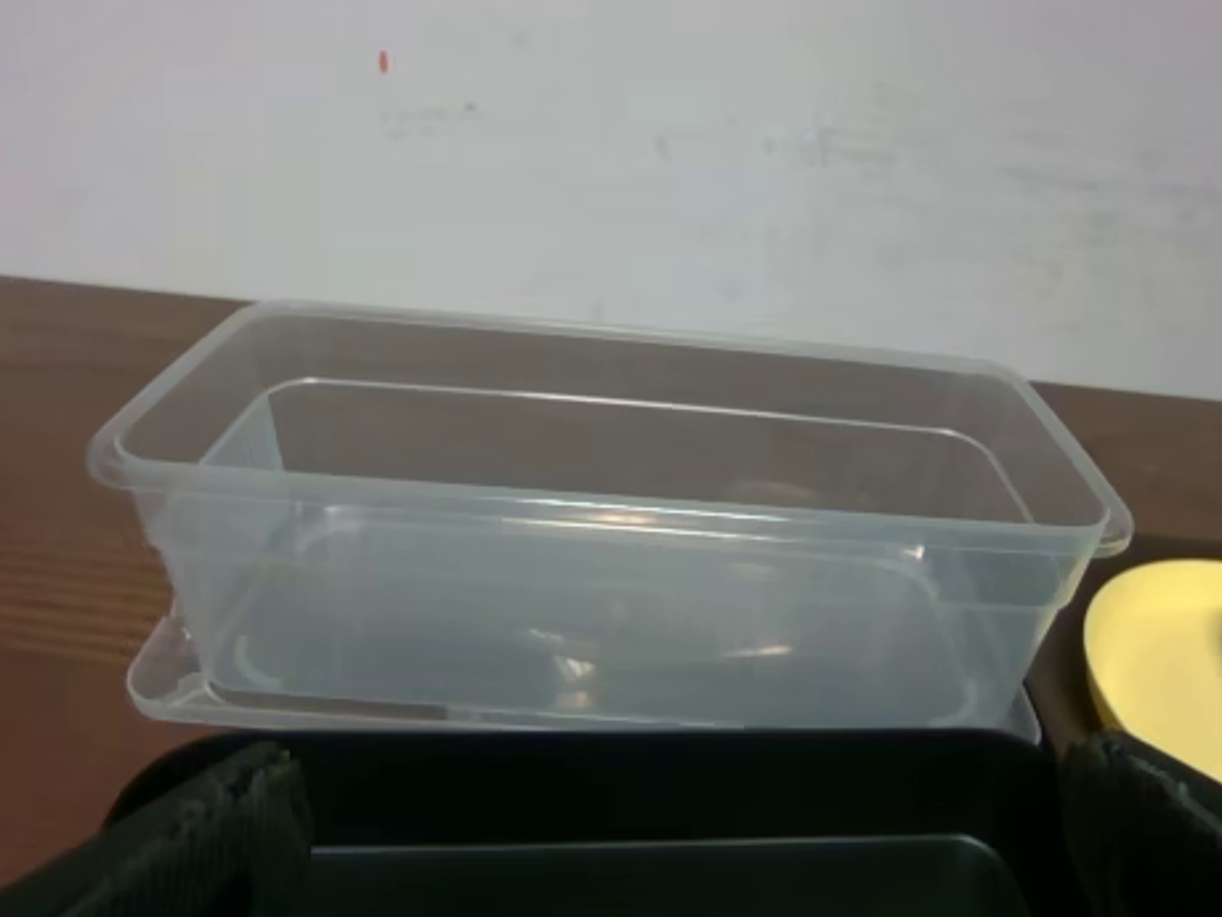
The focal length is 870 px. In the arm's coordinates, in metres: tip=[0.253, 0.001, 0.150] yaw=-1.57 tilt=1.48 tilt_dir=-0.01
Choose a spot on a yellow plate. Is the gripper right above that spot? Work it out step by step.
Yellow plate: pixel (1170, 612)
Where the gripper would land: below the picture
Error right in the picture ≈ 0.243 m
Error up in the picture ≈ 0.237 m
Picture right, in the arm's axes = (cos(yaw), sin(yaw)) = (cos(-1.57), sin(-1.57)) = (0.001, -1.000)
Picture up, in the arm's axes = (-sin(yaw), cos(yaw)) = (1.000, 0.001)
Move = error right × picture right + error up × picture up = 0.243 × (0.001, -1.000) + 0.237 × (1.000, 0.001) = (0.237, -0.243) m
Goal = tip + move = (0.253, 0.001) + (0.237, -0.243) = (0.490, -0.242) m
Length of the move = √(0.237² + (-0.243)²) = 0.339 m
Lined up (within 0.02 m)? 0.339 ≥ 0.02, so no
